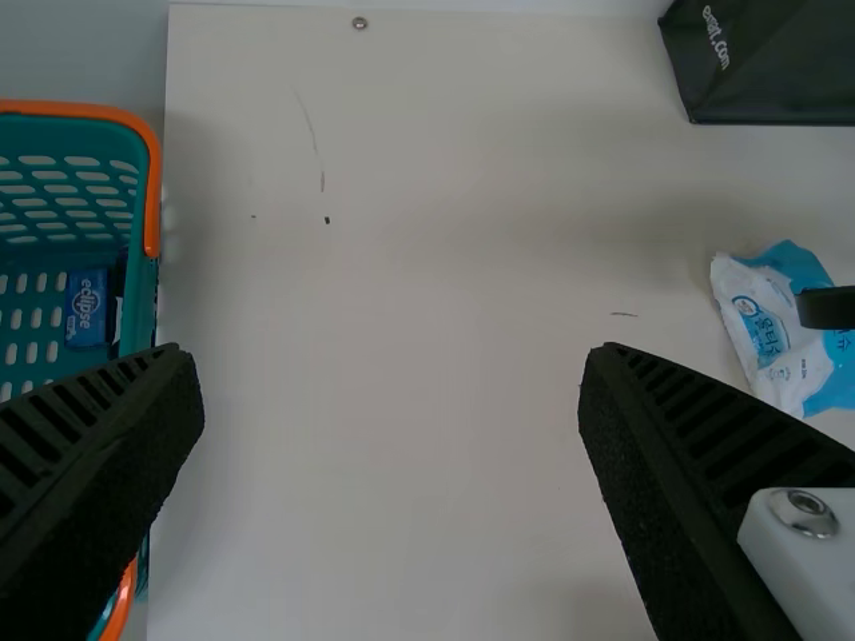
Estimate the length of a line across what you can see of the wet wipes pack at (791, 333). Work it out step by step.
Physical size ≈ 12.7 cm
Edges: (760, 255), (823, 410)
Size in the image = √((823 − 760)² + (410 − 255)²) = 167 px
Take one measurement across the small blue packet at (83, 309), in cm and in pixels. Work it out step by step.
Physical size ≈ 4.1 cm
Edges: (64, 309), (107, 309)
Size in the image = 107 − 64 = 43 px
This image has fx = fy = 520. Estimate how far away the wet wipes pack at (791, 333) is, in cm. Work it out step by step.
Distance = focal length × physical size ÷ size in the image = 520 × 12.7 ÷ 167 = 39.5 cm
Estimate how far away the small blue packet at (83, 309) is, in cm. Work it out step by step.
Distance = focal length × physical size ÷ size in the image = 520 × 4.1 ÷ 43 = 49.6 cm
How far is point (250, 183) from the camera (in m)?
0.425
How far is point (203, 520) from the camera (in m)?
0.346
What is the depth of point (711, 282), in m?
0.428
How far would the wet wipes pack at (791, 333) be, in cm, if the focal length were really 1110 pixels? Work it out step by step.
Distance = focal length × physical size ÷ size in the image = 1110 × 12.7 ÷ 167 = 84.4 cm
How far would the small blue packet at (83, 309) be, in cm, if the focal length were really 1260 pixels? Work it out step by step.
Distance = focal length × physical size ÷ size in the image = 1260 × 4.1 ÷ 43 = 120.1 cm
